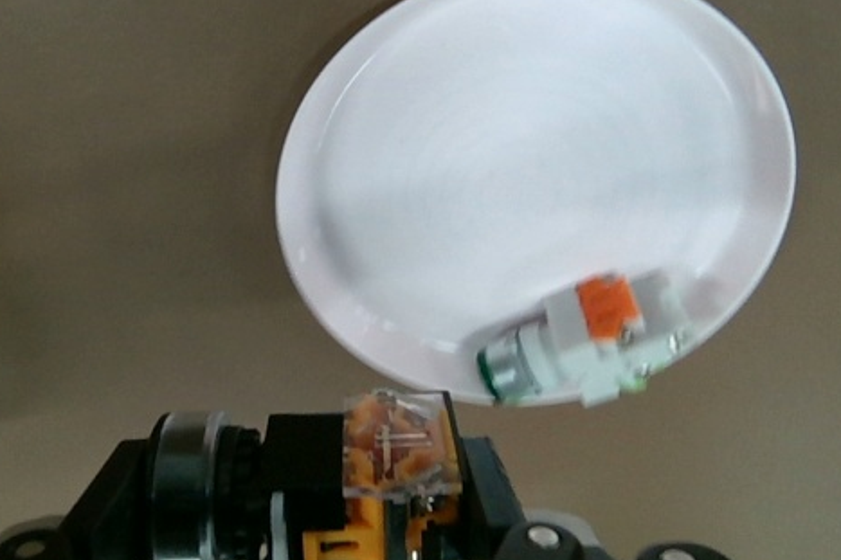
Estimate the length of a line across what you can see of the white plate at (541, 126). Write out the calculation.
True size ≈ 18.2 cm
Opposite edges: (281, 244), (783, 100)
Apparent size = √((783 − 281)² + (244 − 100)²) = 522 px
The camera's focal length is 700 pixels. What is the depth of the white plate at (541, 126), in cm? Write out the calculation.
Distance from the camera = focal length × true size / apparent size = 700 × 18.2 / 522 = 24.4 cm
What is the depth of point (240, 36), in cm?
25.2
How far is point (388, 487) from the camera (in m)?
0.133
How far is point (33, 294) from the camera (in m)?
0.324
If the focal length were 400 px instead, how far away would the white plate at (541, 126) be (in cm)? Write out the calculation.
Distance from the camera = focal length × true size / apparent size = 400 × 18.2 / 522 = 13.9 cm
